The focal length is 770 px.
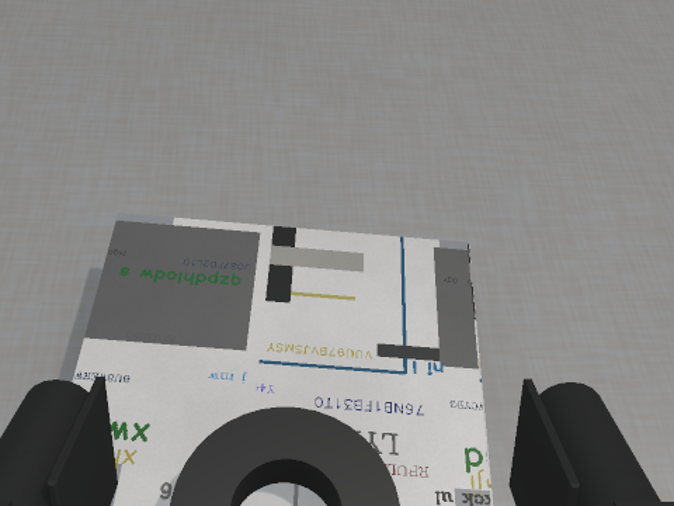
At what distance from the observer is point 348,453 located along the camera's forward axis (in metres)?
0.229

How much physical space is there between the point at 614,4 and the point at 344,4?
0.554ft

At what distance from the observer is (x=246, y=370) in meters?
0.263

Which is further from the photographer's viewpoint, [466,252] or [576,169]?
[576,169]

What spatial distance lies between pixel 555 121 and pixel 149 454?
27.4 cm

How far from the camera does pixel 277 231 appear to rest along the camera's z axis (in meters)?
0.302

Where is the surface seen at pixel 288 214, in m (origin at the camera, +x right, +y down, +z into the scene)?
(-0.022, -0.018, 0.351)

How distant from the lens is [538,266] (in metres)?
0.346

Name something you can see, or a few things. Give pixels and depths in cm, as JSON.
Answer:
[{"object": "book", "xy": [288, 342], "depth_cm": 27.2}]

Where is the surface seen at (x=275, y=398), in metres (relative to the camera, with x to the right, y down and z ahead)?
(-0.021, 0.049, 0.258)

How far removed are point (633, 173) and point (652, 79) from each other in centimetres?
8.0

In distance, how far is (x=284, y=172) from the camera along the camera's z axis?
1.203 ft

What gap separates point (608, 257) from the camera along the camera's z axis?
35.3 cm

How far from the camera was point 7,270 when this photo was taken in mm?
318

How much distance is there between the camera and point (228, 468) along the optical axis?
0.729ft

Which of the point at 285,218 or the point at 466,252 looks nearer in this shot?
the point at 466,252

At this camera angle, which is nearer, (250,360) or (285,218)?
(250,360)

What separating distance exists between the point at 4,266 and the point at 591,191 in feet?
0.894
